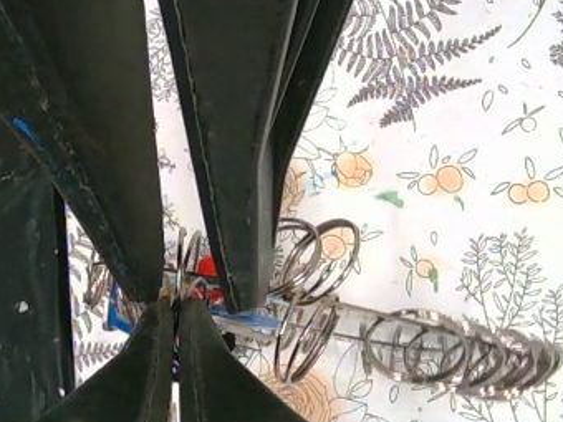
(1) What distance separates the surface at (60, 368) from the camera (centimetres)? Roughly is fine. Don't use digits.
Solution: Thirty-three centimetres.
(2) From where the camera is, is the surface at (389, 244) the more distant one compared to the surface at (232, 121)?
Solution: Yes.
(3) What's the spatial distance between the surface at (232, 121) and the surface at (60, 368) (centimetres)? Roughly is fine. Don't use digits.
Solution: Twenty-seven centimetres.
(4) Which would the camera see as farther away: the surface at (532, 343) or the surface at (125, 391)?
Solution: The surface at (532, 343).
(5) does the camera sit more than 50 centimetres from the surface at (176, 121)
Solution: No.
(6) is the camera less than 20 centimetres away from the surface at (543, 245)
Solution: No.
